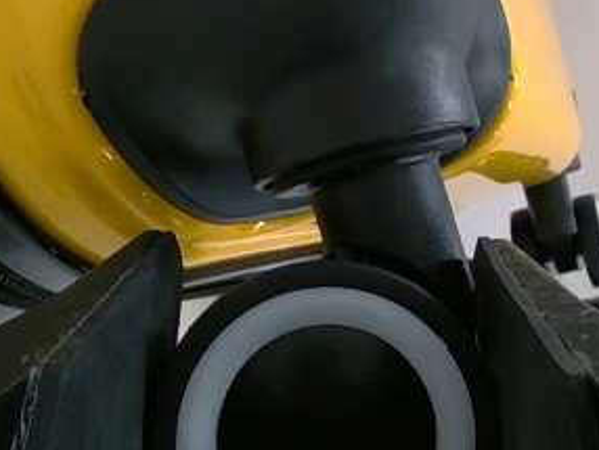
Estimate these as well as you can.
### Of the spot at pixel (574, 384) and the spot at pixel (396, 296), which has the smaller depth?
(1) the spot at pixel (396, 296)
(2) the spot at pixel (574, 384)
2

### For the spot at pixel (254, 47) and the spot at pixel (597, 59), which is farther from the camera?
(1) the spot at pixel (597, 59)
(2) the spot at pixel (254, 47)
1

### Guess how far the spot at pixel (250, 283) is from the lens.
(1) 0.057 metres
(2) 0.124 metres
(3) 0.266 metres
2

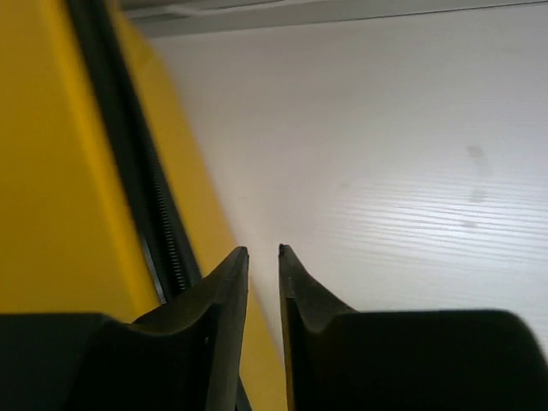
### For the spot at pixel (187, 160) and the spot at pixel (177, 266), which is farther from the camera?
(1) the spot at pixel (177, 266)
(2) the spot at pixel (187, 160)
2

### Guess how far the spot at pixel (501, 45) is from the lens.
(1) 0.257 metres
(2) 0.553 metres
1

